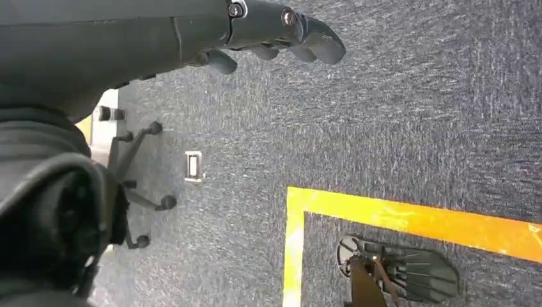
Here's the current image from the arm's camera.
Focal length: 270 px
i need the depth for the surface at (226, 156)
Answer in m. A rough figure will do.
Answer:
approximately 0.93 m
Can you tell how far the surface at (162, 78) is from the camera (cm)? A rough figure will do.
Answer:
approximately 120 cm
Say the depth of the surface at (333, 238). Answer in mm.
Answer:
approximately 665 mm
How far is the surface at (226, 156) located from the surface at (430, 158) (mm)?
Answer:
approximately 614 mm
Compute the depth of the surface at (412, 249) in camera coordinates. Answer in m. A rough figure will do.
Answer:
approximately 0.53 m
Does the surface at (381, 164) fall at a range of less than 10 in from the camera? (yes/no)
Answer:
no
